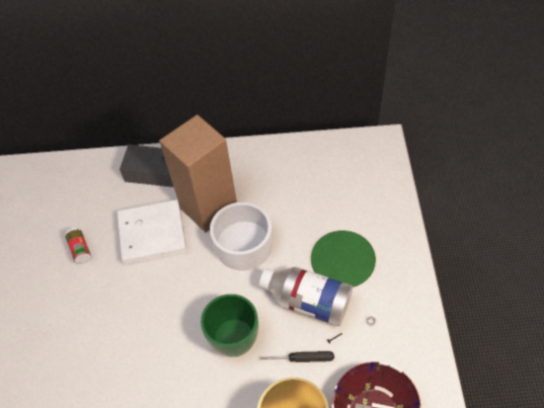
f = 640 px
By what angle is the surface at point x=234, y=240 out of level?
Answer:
About 0 deg.
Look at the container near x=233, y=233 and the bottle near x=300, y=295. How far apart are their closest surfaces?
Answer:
About 26mm.
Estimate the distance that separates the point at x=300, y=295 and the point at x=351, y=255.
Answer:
About 130mm.
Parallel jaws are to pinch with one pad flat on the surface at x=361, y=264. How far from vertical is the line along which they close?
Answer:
About 0 deg.
